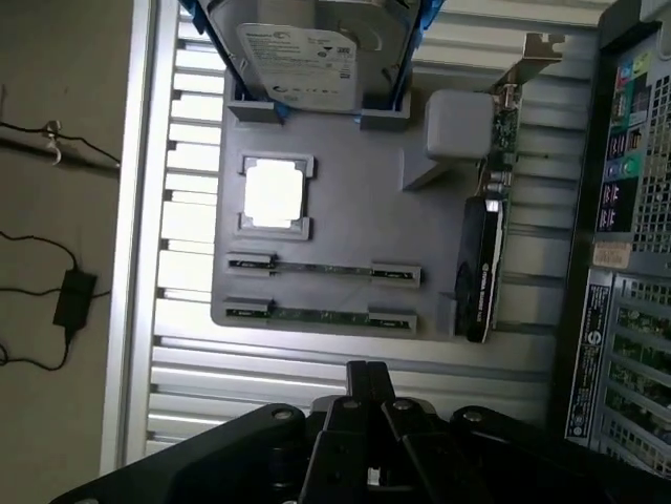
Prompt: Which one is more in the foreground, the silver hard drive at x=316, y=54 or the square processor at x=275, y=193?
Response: silver hard drive

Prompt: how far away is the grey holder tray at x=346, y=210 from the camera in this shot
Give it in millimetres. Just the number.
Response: 321

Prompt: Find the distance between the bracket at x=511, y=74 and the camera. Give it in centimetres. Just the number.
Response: 22.3

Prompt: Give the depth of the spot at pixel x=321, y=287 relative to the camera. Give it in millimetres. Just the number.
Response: 324

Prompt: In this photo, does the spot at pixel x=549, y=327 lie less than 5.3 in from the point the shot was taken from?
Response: no

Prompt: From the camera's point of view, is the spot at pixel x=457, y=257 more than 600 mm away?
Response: no

